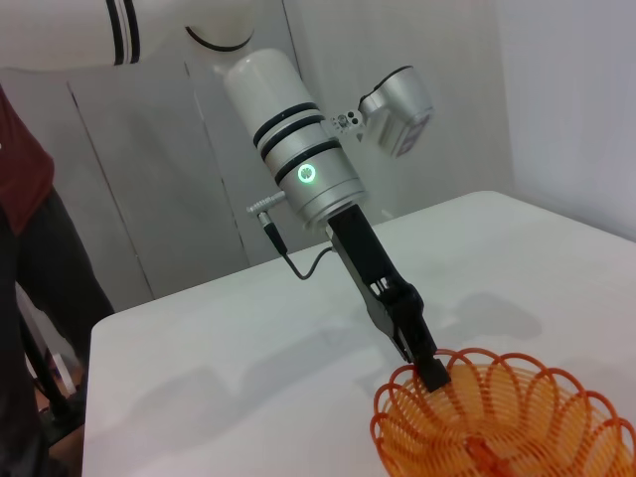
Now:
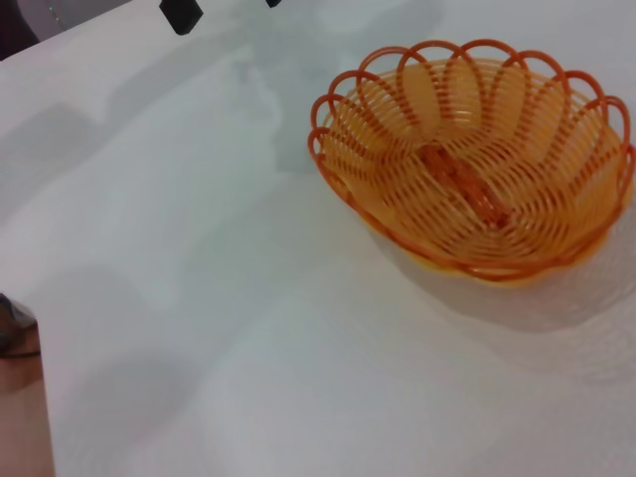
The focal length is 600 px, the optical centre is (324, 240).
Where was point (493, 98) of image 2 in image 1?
[528, 402]
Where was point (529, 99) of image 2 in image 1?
[557, 409]
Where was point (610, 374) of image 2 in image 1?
out of view
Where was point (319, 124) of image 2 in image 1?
[380, 410]
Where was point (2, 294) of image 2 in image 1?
out of view
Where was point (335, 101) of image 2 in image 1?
[394, 389]
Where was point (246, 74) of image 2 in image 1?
[317, 343]
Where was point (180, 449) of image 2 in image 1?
out of view
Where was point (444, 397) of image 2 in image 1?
out of view
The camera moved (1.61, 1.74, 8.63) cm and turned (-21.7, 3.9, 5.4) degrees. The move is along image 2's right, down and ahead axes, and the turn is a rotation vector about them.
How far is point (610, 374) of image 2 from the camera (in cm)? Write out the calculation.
Same point in image 1: out of view, so can't triangulate
Depth ≈ 25.7 cm
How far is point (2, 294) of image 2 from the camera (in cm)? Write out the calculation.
Same point in image 1: out of view, so can't triangulate
Depth ≈ 39.1 cm
